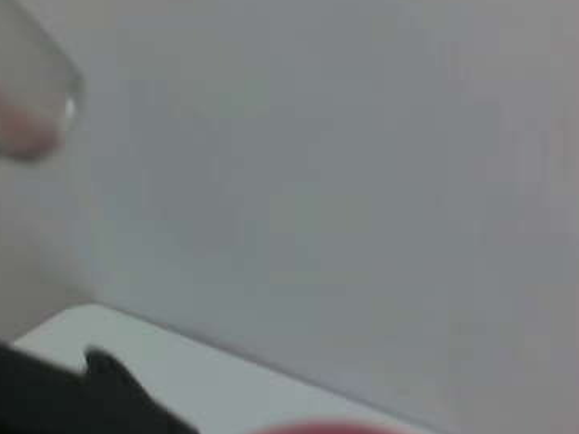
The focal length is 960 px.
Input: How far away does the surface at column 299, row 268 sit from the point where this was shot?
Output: 570 mm
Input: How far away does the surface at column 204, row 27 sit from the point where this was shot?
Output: 524 mm
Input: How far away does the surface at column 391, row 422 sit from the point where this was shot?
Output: 580 mm
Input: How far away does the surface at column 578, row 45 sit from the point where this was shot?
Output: 392 mm
